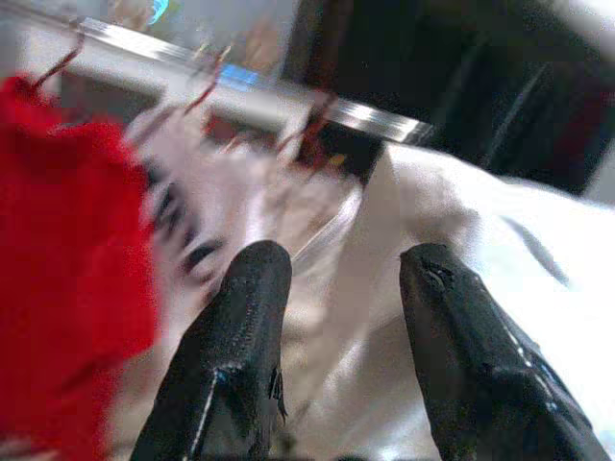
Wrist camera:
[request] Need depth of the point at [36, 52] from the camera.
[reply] About 83.5 cm.
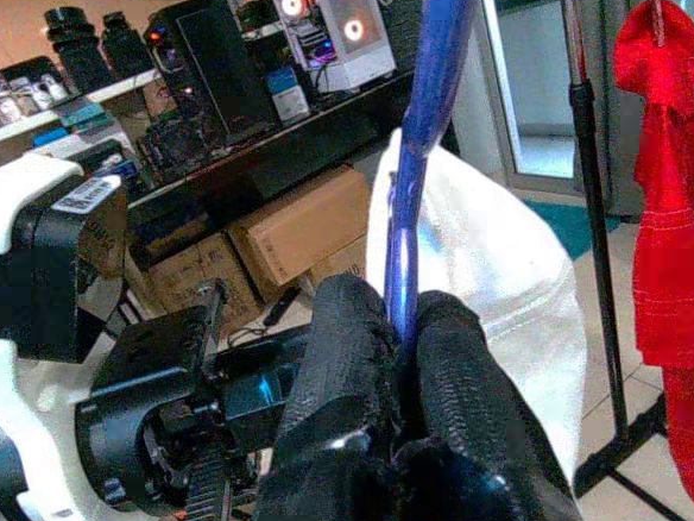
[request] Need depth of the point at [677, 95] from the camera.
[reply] About 50.0 cm.
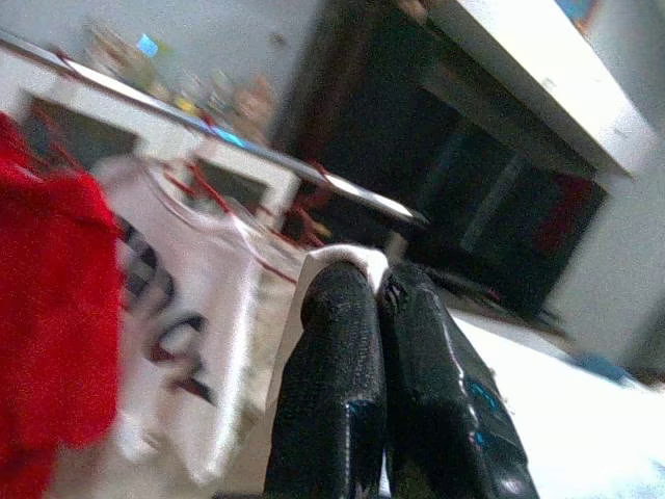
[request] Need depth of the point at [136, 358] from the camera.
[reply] About 57.4 cm.
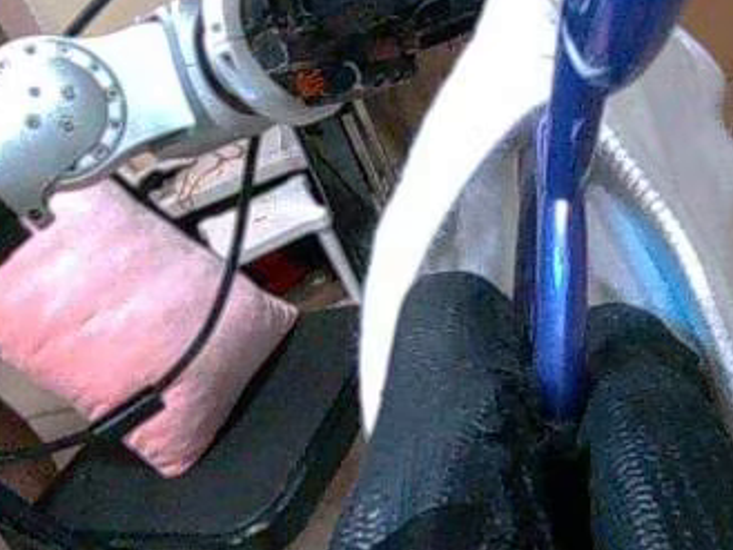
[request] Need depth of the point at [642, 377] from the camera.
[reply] About 7.3 cm.
